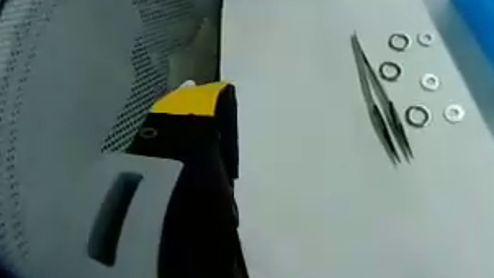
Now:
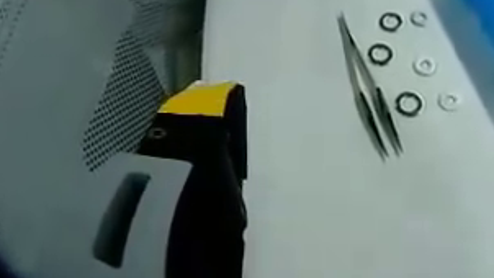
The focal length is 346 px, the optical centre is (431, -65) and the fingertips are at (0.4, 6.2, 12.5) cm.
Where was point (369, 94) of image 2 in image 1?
[381, 107]
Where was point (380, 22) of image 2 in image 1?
[389, 41]
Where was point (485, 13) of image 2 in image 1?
[484, 35]
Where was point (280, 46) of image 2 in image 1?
[296, 62]
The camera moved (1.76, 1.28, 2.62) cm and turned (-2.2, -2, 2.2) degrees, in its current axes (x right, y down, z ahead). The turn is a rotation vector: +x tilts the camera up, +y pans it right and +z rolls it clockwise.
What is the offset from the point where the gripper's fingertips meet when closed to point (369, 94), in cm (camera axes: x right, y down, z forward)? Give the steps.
Same point in image 1: (381, 107)
Lens distortion: significant, but it mostly cancels in the depth
With the camera's turn undone = (381, 107) rotated by (2.2, 2, -2.2) degrees = (400, 92)
Parallax in x = 400 - 369 = 31 px
Pixels from centre = 400 - 431 = -31 px
Depth = (focal length · move right - pixels from centre · move ahead) / parallax = (346 · 1.76 - (-31) · 2.62) / 31 = (608.96 - (-81.22)) / 31 = 690.18 / 31 = 22.3 cm
Right of the camera ≈ -4.4 cm
Down from the camera ≈ 11.3 cm
From the fingertips = (right, down, depth) - fingertips = (-4.4, 11.3, 22.3) - (0.4, 6.2, 12.5) = (-4.8, 5.1, 9.8) cm
Between the fingers? no
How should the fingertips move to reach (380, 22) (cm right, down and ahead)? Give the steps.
Same point in image 1: (389, 41)
Lens distortion: small
With the camera's turn undone = (389, 41) rotated by (2.2, 2, -2.2) degrees = (405, 28)
Parallax in x = 405 - 380 = 25 px
Pixels from centre = 405 - 431 = -26 px
Depth = (focal length · move right - pixels from centre · move ahead) / parallax = (346 · 1.76 - (-26) · 2.62) / 25 = (608.96 - (-68.12)) / 25 = 677.08 / 25 = 27.1 cm
Right of the camera ≈ -4.2 cm
Down from the camera ≈ 7.0 cm
From the fingertips = (right, down, depth) - fingertips = (-4.2, 7.0, 27.1) - (0.4, 6.2, 12.5) = (-4.6, 0.8, 14.6) cm
Between the fingers? no
